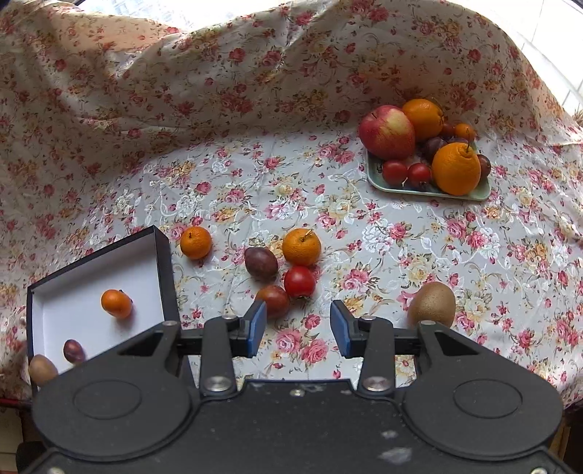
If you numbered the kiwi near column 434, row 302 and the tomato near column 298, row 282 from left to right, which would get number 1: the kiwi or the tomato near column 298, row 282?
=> the tomato
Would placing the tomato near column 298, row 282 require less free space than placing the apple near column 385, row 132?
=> yes
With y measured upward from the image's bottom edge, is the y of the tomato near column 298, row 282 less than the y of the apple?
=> yes
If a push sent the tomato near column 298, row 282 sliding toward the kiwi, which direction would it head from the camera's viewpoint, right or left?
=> right
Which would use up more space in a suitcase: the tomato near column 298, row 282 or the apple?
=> the apple
